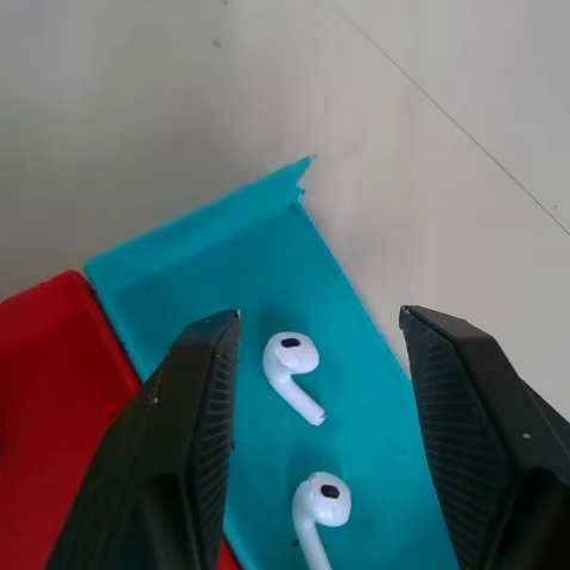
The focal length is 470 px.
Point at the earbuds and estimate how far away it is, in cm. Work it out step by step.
Position in the image: (285, 356)
Edges: (287, 331), (297, 413)
Apparent size = √((297 − 287)² + (413 − 331)²) = 83 px
Real size ≈ 2.6 cm
Distance = focal length × real size ÷ apparent size = 470 × 2.6 ÷ 83 = 14.7 cm
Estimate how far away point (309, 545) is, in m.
0.138
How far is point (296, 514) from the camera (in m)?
0.141
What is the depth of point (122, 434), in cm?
6.3
